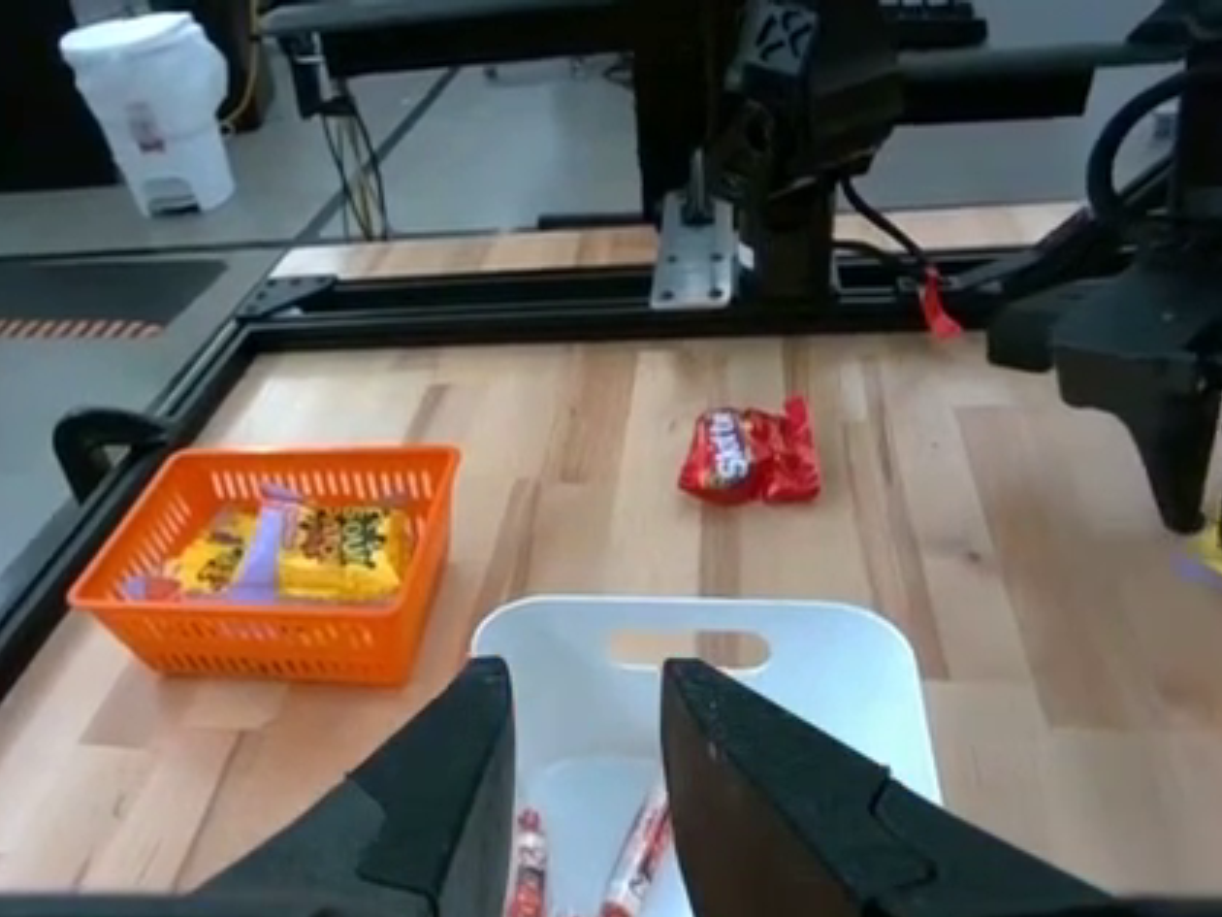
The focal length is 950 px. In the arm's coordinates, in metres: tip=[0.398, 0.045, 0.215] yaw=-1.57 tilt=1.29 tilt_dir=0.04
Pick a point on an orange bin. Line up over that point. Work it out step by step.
Orange bin: at (208, 638)
Spot straight below the gripper: below the image
Error right in the image ≈ -0.163 m
Error up in the image ≈ 0.221 m
Image right, in the arm's axes = (cos(yaw), sin(yaw)) = (cos(-1.57), sin(-1.57)) = (0.001, -1.000)
Image up, in the arm's axes = (-sin(yaw), cos(yaw)) = (1.000, 0.001)
Move = error right · image right + error up · image up = -0.163 · (0.001, -1.000) + 0.221 · (1.000, 0.001) = (0.221, 0.163) m
Goal = tip + move = (0.398, 0.045) + (0.221, 0.163) = (0.619, 0.208) m
Length of the move = √(0.221² + 0.163²) = 0.275 m
Lined up before the move (within 0.02 m)? 0.275 ≥ 0.02, so no
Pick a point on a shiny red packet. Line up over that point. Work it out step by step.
Shiny red packet: at (749, 464)
Spot straight below the gripper: below the image
Error right in the image ≈ 0.086 m
Error up in the image ≈ 0.319 m
Image right, in the arm's axes = (cos(yaw), sin(yaw)) = (cos(-1.57), sin(-1.57)) = (0.001, -1.000)
Image up, in the arm's axes = (-sin(yaw), cos(yaw)) = (1.000, 0.001)
Move = error right · image right + error up · image up = 0.086 · (0.001, -1.000) + 0.319 · (1.000, 0.001) = (0.319, -0.086) m
Goal = tip + move = (0.398, 0.045) + (0.319, -0.086) = (0.717, -0.041) m
Length of the move = √(0.319² + (-0.086)²) = 0.330 m
Lined up before the move (within 0.02 m)? 0.330 ≥ 0.02, so no
